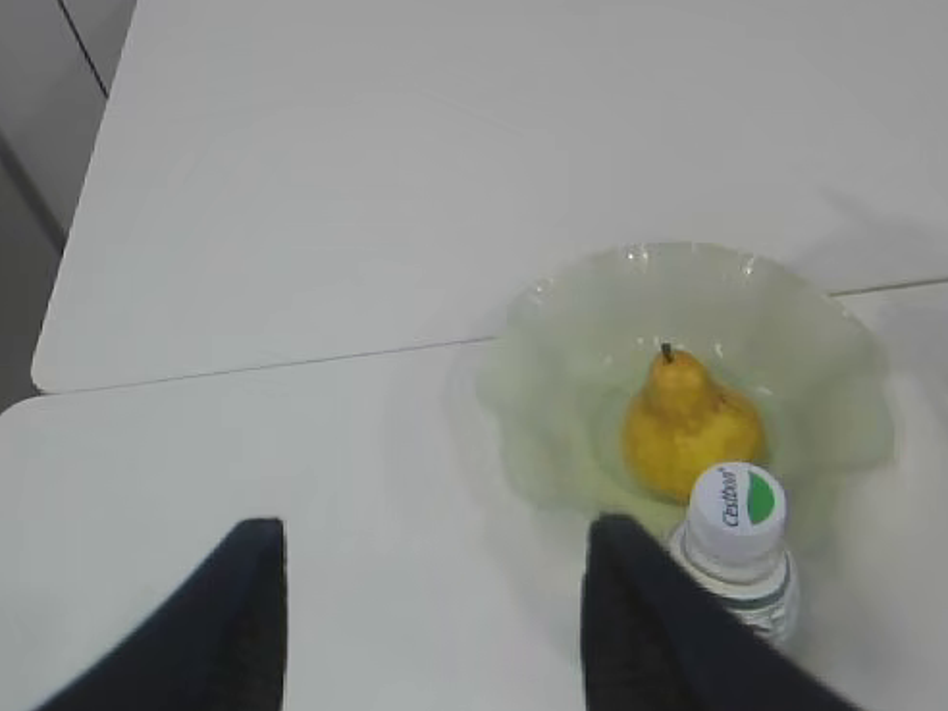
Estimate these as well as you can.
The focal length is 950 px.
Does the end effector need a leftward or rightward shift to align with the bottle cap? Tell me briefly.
The bottle cap? right.
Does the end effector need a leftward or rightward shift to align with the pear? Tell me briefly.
The pear? right.
